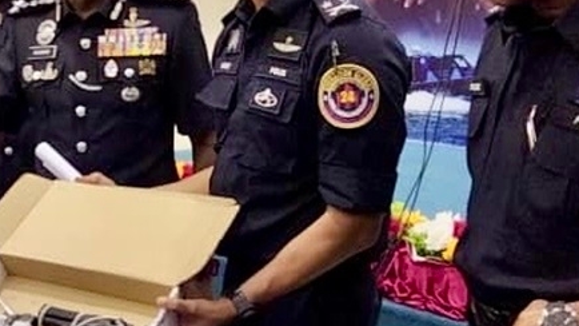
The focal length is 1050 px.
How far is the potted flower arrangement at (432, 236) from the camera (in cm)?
270.9
